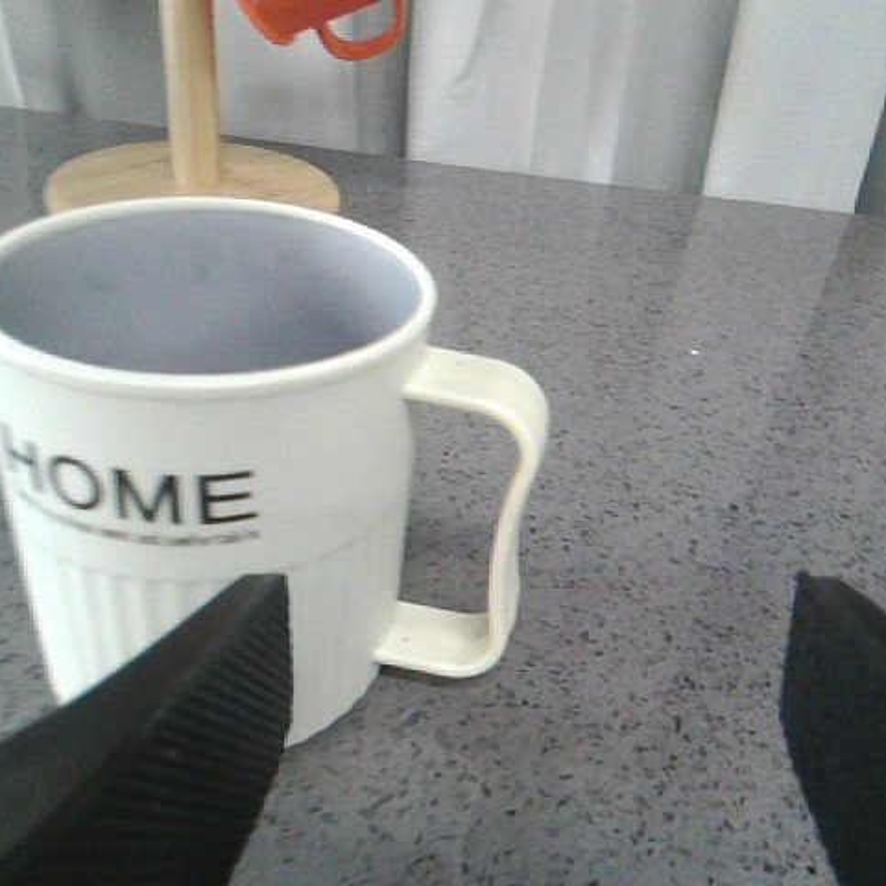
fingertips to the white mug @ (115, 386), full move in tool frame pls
Go 6.7 centimeters left, 2.7 centimeters up and 3.3 centimeters forward.

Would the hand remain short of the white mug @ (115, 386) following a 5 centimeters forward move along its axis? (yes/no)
No

